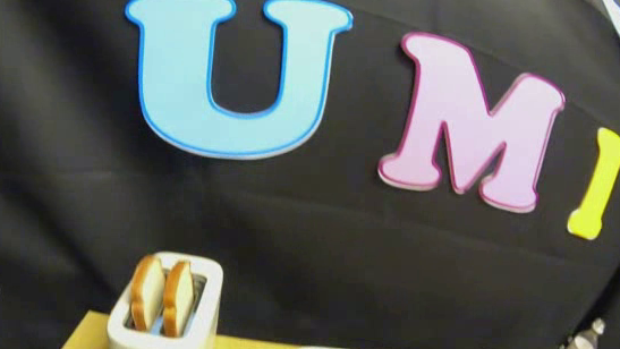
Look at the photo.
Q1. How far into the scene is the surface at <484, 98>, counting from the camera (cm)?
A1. 57.6 centimetres

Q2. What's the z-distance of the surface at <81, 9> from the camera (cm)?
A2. 44.6 centimetres

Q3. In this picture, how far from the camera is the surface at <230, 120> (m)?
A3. 0.542 metres

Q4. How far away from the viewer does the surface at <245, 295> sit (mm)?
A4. 617 millimetres

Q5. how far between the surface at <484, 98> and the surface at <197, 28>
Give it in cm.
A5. 47.4 centimetres

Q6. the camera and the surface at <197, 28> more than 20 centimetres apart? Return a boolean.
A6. True

